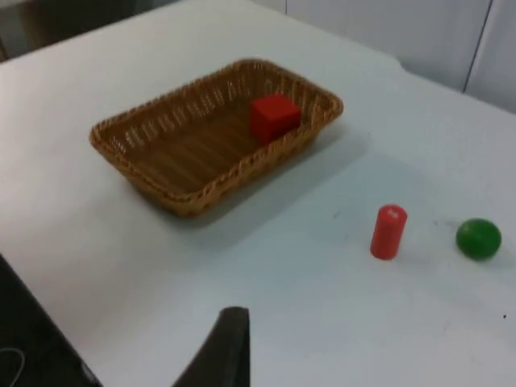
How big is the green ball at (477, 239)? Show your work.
True size: about 4.3 cm
Edge pixels: (467, 256), (489, 221)
Size in the image = sqrt((489 - 467)^2 + (256 - 221)^2) = 41 px
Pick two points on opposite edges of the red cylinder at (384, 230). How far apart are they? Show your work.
True size: about 2.6 cm
Edge pixels: (375, 228), (400, 235)
Size in the image = sqrt((400 - 375)^2 + (235 - 228)^2) = 26 px
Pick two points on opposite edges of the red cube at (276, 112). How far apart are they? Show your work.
True size: about 6.6 cm
Edge pixels: (250, 128), (293, 103)
Size in the image = sqrt((293 - 250)^2 + (128 - 103)^2) = 50 px
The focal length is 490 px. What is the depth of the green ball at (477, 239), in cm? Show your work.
Distance = focal length * true size / size in the image = 490 * 4.3 / 41 = 51.4 cm
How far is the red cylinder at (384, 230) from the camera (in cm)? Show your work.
Distance = focal length * true size / size in the image = 490 * 2.6 / 26 = 49.0 cm
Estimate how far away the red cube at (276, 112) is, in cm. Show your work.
Distance = focal length * true size / size in the image = 490 * 6.6 / 50 = 64.7 cm
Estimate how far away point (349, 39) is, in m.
0.923
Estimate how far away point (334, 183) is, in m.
0.627
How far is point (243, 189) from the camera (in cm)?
61.9
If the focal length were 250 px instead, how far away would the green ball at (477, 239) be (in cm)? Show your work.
Distance = focal length * true size / size in the image = 250 * 4.3 / 41 = 26.2 cm
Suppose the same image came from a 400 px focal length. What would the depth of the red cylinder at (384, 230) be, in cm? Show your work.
Distance = focal length * true size / size in the image = 400 * 2.6 / 26 = 40.0 cm
